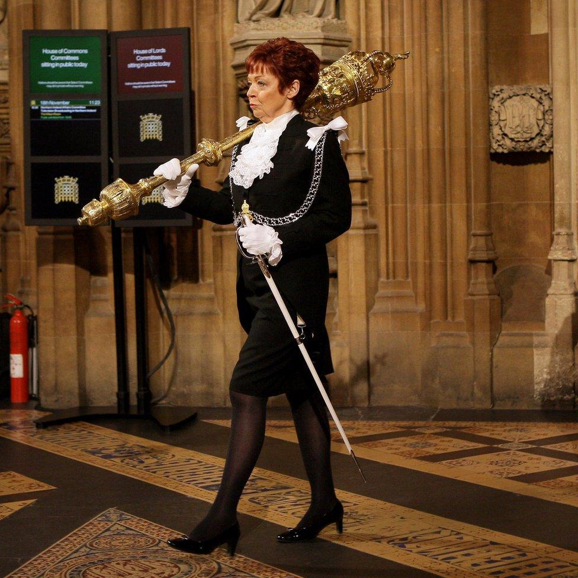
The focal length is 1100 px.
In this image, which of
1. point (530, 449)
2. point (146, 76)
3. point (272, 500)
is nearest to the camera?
point (272, 500)

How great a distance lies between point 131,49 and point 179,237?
4.54 feet

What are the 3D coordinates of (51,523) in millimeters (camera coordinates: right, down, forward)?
(-883, 874, 4105)

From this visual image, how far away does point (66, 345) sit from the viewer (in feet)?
23.4

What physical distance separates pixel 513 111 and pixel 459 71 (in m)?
0.42

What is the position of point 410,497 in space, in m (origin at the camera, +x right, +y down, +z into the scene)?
(0.49, 0.85, 4.48)

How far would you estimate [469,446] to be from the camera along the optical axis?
5590 mm

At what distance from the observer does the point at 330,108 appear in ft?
13.1

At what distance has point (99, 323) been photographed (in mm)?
7188

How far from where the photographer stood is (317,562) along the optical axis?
11.6 ft

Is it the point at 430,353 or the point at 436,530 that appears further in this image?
the point at 430,353

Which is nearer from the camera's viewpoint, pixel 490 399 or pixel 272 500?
pixel 272 500

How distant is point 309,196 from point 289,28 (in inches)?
134

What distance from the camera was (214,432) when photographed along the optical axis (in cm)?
616

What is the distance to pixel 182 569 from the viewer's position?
348 centimetres

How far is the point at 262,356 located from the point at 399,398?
3.49 meters

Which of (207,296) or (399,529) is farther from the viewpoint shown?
(207,296)

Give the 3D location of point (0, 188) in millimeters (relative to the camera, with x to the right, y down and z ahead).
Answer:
(-2249, -786, 8586)

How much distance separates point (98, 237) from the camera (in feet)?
23.7

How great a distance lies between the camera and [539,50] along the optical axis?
696 cm

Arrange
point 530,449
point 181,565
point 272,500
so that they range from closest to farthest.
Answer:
point 181,565 < point 272,500 < point 530,449

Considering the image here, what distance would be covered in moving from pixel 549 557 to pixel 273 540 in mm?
927

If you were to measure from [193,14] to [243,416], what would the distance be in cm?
429
